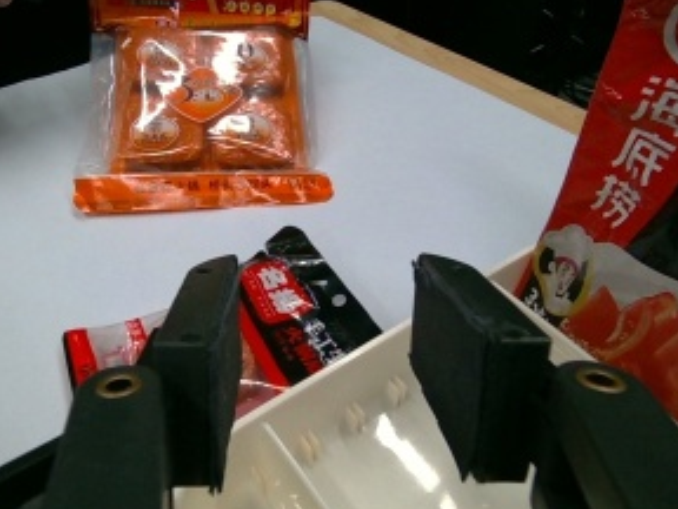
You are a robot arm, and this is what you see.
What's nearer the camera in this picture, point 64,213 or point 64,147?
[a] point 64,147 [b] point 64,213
b
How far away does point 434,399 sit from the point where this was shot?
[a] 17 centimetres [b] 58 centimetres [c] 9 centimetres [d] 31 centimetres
c
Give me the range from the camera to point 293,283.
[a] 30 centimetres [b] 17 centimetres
a
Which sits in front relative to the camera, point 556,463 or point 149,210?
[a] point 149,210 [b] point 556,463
b
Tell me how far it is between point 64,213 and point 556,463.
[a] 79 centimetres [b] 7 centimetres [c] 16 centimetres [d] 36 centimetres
d
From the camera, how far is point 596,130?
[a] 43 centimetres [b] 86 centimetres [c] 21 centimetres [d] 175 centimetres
c
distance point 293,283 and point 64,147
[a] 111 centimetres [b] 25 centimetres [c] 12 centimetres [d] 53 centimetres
b
